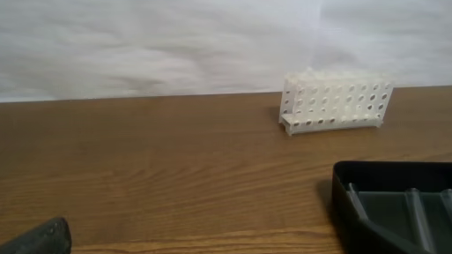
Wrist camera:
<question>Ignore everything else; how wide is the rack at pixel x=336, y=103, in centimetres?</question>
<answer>10.0</answer>
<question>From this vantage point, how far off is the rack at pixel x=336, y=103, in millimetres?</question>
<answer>472</answer>
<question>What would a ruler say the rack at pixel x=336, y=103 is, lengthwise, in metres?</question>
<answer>0.185</answer>
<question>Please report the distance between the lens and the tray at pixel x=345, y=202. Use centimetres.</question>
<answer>29.8</answer>
